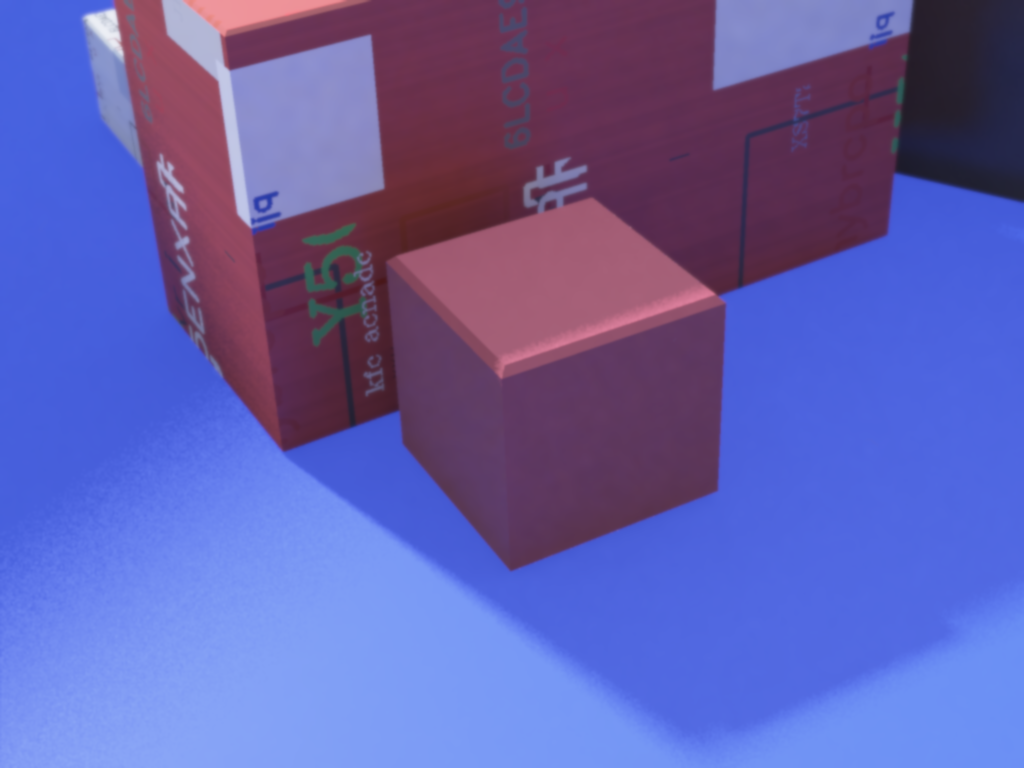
Does the point at <623, 212> lie beyond 0.5m of the camera? Format: JSON -> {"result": false}
Does the point at <817, 723> lie beyond 0.6m of the camera? Format: JSON -> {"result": false}
Does the block near <557, 378> lie beyond 0.6m of the camera? Format: JSON -> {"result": false}
Does the point at <960, 401> lie beyond 0.5m of the camera? Format: JSON -> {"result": false}
Does the point at <306, 54> lie beyond 0.56m of the camera? Format: JSON -> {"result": false}
Does the point at <675, 408> lie beyond 0.47m of the camera? Format: JSON -> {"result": false}
